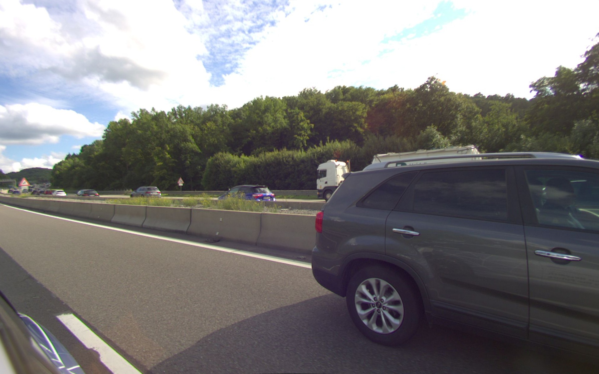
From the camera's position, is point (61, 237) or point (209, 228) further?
point (61, 237)

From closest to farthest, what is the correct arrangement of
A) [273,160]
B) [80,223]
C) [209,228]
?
[209,228], [80,223], [273,160]

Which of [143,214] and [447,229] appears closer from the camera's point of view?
[447,229]

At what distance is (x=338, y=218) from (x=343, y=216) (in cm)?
6

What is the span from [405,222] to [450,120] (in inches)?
1733

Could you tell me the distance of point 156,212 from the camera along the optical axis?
12.3m

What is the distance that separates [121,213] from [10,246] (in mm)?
5759

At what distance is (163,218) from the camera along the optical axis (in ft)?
39.0

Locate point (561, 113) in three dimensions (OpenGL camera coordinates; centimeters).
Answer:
(3632, 960, -4246)

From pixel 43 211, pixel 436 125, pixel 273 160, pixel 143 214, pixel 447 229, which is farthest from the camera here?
pixel 273 160

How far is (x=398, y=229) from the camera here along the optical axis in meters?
2.78

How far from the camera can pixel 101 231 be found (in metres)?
12.2

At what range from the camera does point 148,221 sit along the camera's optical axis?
12.6 metres

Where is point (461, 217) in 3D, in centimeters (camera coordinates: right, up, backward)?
(164, -30, -306)

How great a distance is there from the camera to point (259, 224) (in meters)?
8.33

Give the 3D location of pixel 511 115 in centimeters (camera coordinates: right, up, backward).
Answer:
(2736, 866, -3939)

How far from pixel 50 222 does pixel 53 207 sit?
955 centimetres

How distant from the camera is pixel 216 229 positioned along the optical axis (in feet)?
31.0

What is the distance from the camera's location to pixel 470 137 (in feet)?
134

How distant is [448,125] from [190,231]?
1689 inches

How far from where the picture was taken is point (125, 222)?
45.4 ft

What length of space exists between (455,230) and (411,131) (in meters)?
44.1
